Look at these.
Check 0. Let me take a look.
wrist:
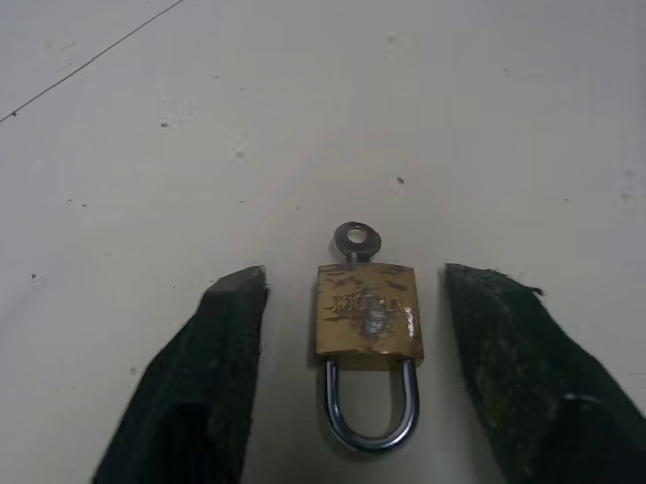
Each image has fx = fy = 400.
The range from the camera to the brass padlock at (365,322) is 87 millimetres.
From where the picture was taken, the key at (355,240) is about 107 millimetres away.
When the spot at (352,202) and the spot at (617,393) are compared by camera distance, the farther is the spot at (352,202).
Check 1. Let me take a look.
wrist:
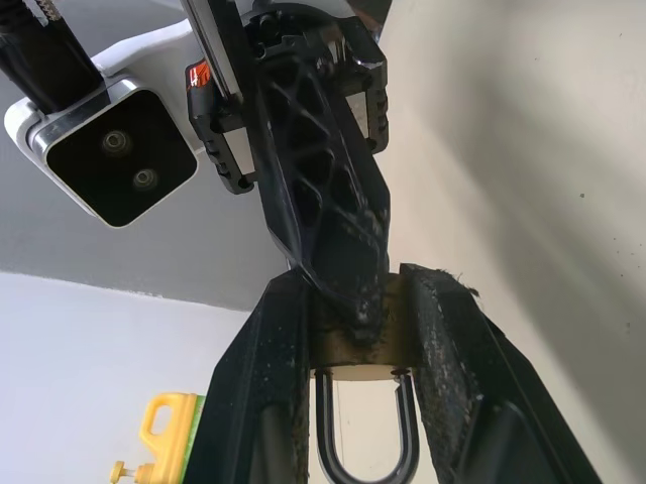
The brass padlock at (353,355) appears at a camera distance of 86 millimetres.
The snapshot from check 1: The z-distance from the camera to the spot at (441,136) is 295 millimetres.
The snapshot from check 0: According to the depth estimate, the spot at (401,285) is 92 millimetres from the camera.
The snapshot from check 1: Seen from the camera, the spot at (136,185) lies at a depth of 141 millimetres.
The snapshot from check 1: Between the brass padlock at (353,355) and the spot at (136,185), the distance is 102 millimetres.
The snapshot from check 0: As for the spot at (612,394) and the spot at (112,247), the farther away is the spot at (112,247).
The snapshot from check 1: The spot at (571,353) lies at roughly 157 millimetres from the camera.
